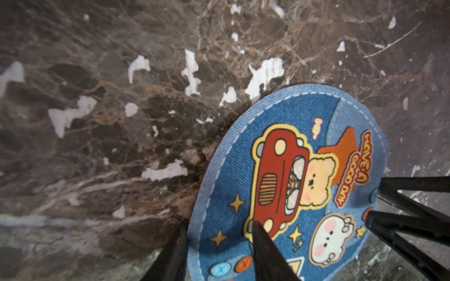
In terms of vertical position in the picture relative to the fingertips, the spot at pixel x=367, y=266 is further down.
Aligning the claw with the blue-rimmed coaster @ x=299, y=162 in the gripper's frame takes 5.4 cm right and 2.6 cm up.
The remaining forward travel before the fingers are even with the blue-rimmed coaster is 2.8 cm.
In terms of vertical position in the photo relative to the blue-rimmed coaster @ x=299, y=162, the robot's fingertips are further down.
